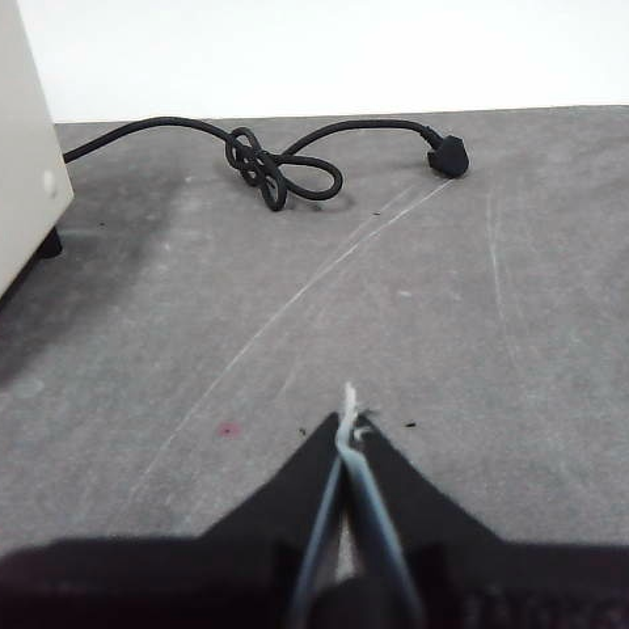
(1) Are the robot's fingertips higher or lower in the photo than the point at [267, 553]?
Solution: The robot's fingertips are higher in the photo.
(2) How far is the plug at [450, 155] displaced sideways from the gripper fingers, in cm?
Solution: For the plug at [450, 155]: 9.3 cm right.
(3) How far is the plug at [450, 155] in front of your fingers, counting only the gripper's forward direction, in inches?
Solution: Estimated 17.1 in.
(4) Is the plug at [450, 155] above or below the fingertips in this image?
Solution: The plug at [450, 155] appears above the fingertips in the image.
